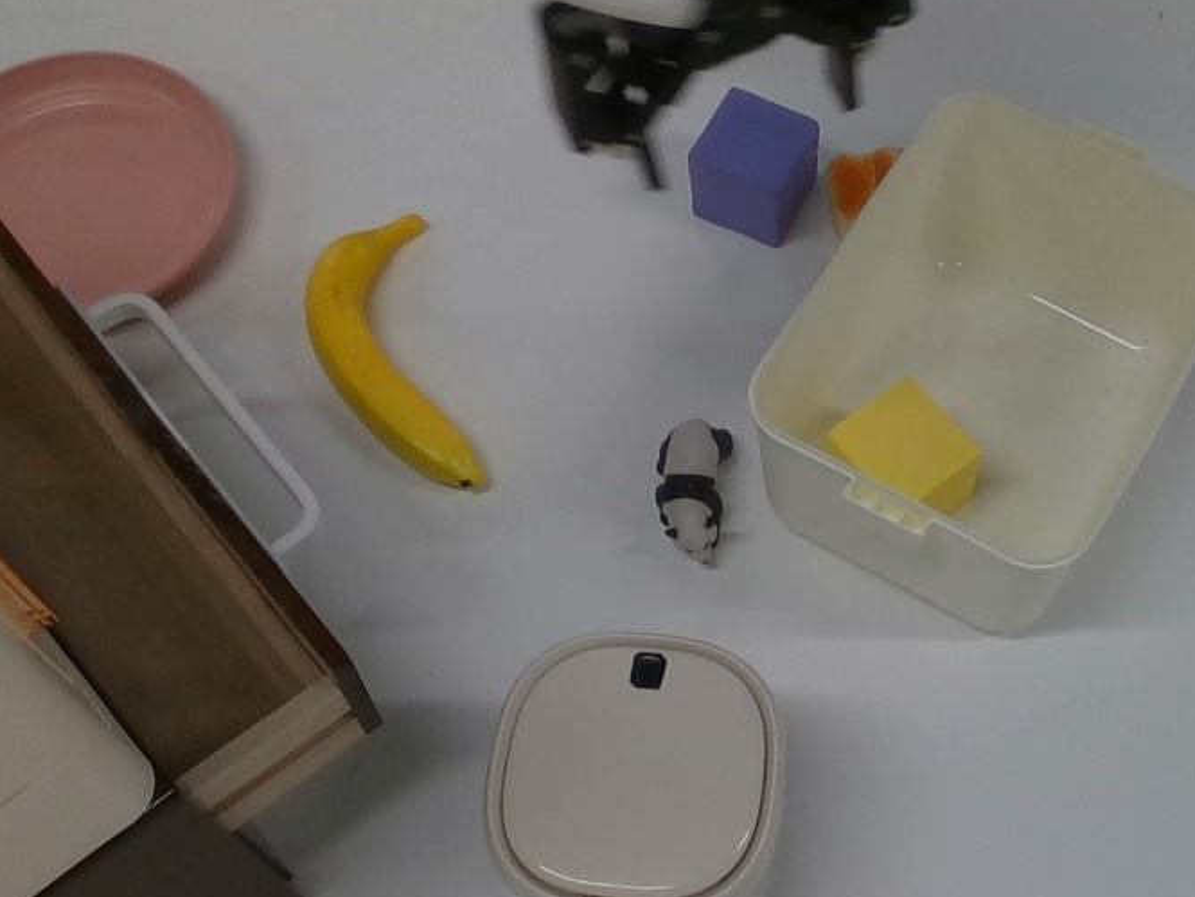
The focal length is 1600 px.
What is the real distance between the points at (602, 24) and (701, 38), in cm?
3.7
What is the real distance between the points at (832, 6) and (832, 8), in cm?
0.1
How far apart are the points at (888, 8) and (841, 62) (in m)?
0.031
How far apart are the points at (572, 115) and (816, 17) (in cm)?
10.3
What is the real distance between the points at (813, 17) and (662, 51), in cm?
6.1
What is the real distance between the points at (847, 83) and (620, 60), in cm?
9.8
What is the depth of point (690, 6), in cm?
56.8
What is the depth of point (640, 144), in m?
0.656
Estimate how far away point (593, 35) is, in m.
0.600
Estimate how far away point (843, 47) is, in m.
0.653
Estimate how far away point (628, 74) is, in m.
0.645
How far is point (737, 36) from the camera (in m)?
0.623
